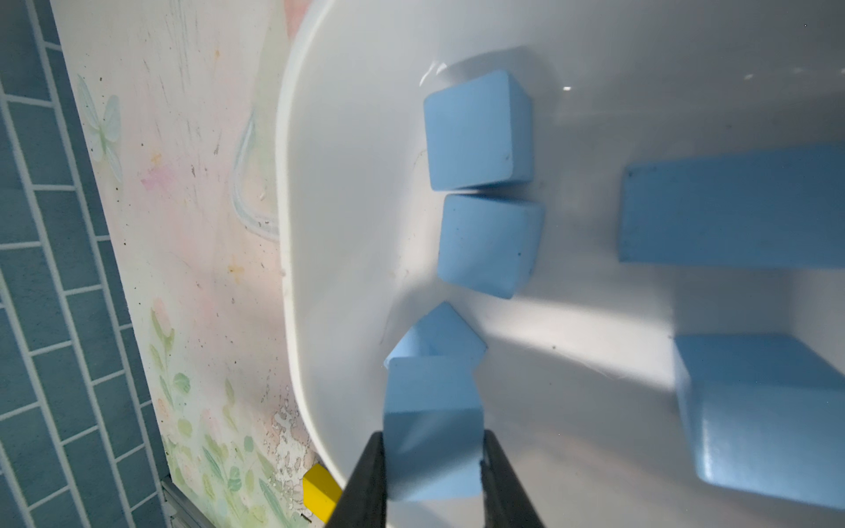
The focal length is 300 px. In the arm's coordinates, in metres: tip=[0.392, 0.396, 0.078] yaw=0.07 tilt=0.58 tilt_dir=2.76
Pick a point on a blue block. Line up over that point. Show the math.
Blue block: at (431, 412)
Spot straight below the gripper: (428, 442)
Offset right in the image ~ 0.006 m
Offset up in the image ~ 0.018 m
Image right, in the arm's axes = (cos(yaw), sin(yaw)) = (cos(0.07), sin(0.07)) = (0.998, 0.070)
Image up, in the arm's axes = (-sin(yaw), cos(yaw)) = (-0.070, 0.998)
Move = offset right * image right + offset up * image up = 0.006 * (0.998, 0.070) + 0.018 * (-0.070, 0.998) = (0.005, 0.018) m
Target = tip + move = (0.392, 0.396) + (0.005, 0.018) = (0.397, 0.414) m
Length of the move = sqrt(0.005**2 + 0.018**2) = 0.019 m
Lined up already (within 0.02 m)? 0.019 < 0.02, so yes
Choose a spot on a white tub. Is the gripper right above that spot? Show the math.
White tub: at (293, 229)
Spot straight below the gripper: (428, 442)
Offset right in the image ~ -0.047 m
Offset up in the image ~ 0.061 m
Image right, in the arm's axes = (cos(yaw), sin(yaw)) = (cos(0.07), sin(0.07)) = (0.998, 0.070)
Image up, in the arm's axes = (-sin(yaw), cos(yaw)) = (-0.070, 0.998)
Move = offset right * image right + offset up * image up = -0.047 * (0.998, 0.070) + 0.061 * (-0.070, 0.998) = (-0.051, 0.058) m
Target = tip + move = (0.392, 0.396) + (-0.051, 0.058) = (0.341, 0.454) m
Length of the move = sqrt((-0.051)**2 + 0.058**2) = 0.077 m
Lined up (within 0.02 m)? 0.077 >= 0.02, so no
